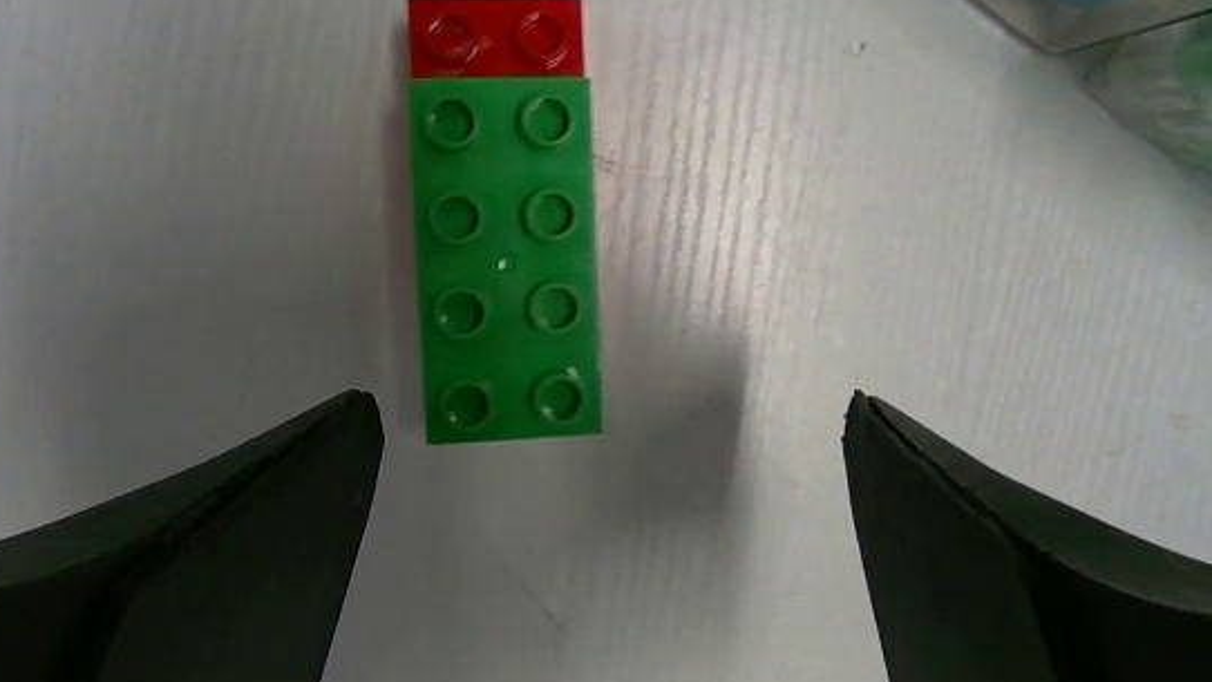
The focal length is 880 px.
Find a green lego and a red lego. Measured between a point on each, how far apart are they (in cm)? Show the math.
Green lego: at (504, 204), depth ≈ 15.2 cm
Red lego: at (459, 36), depth ≈ 15.5 cm
Gap across the image ≈ 3.2 cm
Depth gap = 15.5 − 15.2 = 0.3 cm
Distance = √(gap across the image² + depth gap²) = √(3.2² + 0.3²) = 3.2 cm
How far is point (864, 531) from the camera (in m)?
0.14
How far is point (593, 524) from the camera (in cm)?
18.9
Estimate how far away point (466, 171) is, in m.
0.15
